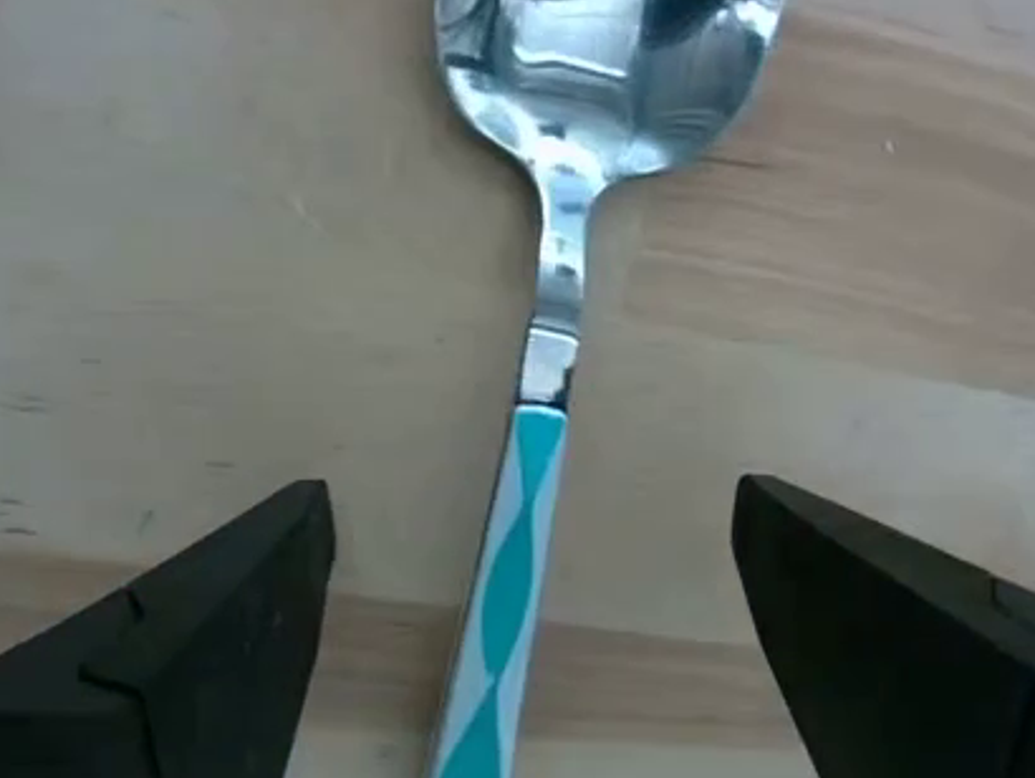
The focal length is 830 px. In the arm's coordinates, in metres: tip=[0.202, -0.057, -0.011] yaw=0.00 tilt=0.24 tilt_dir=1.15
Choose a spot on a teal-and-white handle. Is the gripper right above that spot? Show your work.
Teal-and-white handle: pixel (513, 594)
Where the gripper would land: (550, 526)
Error right in the picture: about -0.005 m
Error up in the picture: about -0.009 m
Picture right, in the arm's axes = (cos(yaw), sin(yaw)) = (cos(0.00), sin(0.00)) = (1.000, 0.000)
Picture up, in the arm's axes = (-sin(yaw), cos(yaw)) = (0.000, 1.000)
Move = error right * picture right + error up * picture up = -0.005 * (1.000, 0.000) + (-0.009) * (0.000, 1.000) = (-0.005, -0.009) m
New position = tip + move = (0.202, -0.057) + (-0.005, -0.009) = (0.197, -0.066) m
Length of the move = sqrt((-0.005)^2 + (-0.009)^2) = 0.010 m
Lined up (within 0.02 m)? 0.010 < 0.02, so yes
